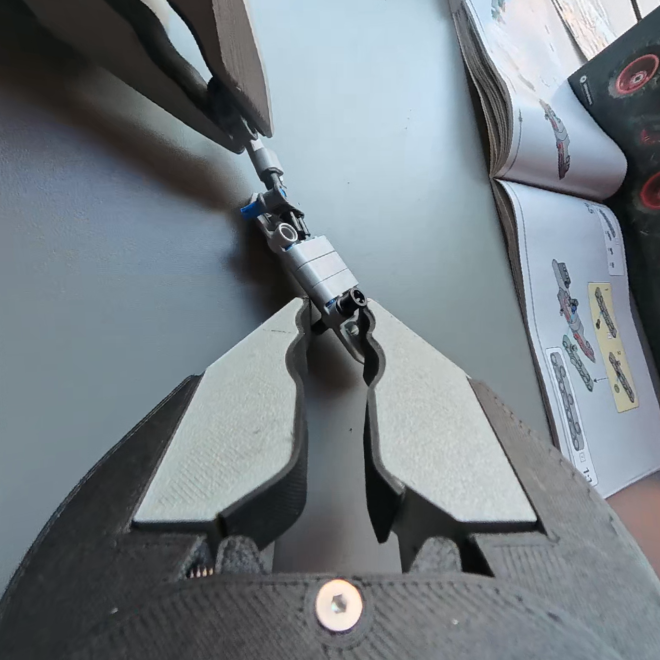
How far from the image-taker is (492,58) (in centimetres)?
23.6

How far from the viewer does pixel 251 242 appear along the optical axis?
0.151m

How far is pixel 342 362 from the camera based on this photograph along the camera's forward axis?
0.517 ft

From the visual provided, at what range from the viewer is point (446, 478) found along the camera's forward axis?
0.229ft

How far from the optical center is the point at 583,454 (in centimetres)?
21.6

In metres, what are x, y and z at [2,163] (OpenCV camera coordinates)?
(-0.097, -0.050, 0.118)

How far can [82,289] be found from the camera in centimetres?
12.0

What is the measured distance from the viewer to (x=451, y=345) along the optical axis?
18.9cm

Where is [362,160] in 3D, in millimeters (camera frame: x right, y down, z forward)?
(16, -82, 190)

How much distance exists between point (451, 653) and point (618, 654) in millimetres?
22

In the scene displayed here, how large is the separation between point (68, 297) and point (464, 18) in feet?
0.936

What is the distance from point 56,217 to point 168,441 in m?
0.089

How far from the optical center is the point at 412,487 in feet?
0.223

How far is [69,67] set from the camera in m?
0.135

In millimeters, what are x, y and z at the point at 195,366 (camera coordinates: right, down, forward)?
(-45, 12, 131)

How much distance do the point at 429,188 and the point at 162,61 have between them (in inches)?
5.35
